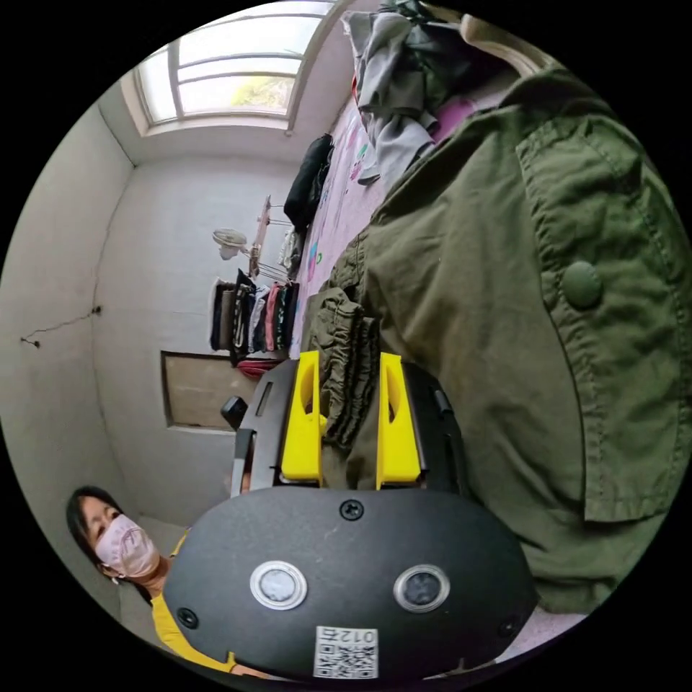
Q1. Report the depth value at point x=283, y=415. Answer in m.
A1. 0.076

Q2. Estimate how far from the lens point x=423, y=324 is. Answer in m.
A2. 0.125

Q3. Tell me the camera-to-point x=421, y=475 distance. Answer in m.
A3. 0.059

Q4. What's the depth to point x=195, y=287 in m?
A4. 1.720

